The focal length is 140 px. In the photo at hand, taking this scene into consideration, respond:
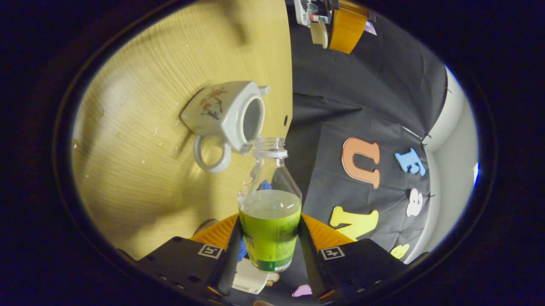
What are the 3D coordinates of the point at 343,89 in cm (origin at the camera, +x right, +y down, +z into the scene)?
(53.4, -58.4, 83.6)

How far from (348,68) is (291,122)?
613 mm

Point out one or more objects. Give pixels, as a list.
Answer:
- glossy white ceramic teapot (225, 117)

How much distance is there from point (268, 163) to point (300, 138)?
70.1 cm

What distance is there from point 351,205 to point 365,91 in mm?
912

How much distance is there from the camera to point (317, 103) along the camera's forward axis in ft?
3.195

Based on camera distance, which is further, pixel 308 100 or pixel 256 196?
pixel 308 100

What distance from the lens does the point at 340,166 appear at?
2.266 feet

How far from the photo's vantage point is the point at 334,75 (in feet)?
2.433

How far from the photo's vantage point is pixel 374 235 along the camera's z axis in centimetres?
48.4

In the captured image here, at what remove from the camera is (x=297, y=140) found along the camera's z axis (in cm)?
77.3

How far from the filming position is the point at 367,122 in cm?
87.3

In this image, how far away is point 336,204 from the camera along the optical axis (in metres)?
0.591

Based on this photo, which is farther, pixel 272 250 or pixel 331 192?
pixel 331 192

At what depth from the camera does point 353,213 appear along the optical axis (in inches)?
22.21

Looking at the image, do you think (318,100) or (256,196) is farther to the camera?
(318,100)

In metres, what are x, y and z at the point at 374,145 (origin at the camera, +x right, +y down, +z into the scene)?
(0.715, -0.087, 0.781)

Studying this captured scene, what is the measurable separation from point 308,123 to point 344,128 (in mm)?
252
